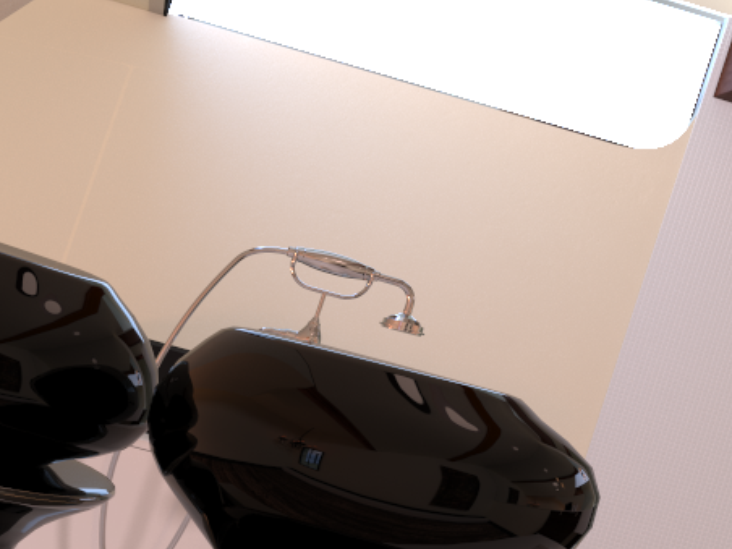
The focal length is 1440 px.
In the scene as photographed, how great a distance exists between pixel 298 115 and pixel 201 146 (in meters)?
0.38

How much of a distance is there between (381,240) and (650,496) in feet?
4.59

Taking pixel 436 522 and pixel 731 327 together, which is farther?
pixel 731 327

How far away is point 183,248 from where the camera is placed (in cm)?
520

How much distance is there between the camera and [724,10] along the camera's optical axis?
5577 millimetres

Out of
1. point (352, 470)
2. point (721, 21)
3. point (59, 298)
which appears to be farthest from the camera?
point (721, 21)

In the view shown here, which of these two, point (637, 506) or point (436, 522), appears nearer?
point (436, 522)

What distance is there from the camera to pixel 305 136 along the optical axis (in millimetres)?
5287

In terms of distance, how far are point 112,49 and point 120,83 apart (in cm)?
13

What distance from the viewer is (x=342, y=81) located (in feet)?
17.5

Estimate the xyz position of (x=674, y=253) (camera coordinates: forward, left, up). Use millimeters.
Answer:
(5496, -1157, 79)

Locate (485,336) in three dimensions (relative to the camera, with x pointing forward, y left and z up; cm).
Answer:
(537, -44, -23)

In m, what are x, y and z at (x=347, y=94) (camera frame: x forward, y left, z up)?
(5.32, 0.07, 0.66)

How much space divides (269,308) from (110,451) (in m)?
4.85

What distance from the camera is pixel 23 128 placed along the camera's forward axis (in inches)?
202

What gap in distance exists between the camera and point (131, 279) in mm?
5165

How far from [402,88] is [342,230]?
578 millimetres

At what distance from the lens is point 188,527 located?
228 centimetres

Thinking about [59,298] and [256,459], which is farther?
[59,298]

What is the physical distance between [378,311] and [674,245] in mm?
1156

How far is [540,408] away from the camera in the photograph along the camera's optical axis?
540 centimetres

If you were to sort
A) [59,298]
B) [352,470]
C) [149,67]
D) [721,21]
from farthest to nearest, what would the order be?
[721,21], [149,67], [59,298], [352,470]

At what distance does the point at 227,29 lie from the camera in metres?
5.29
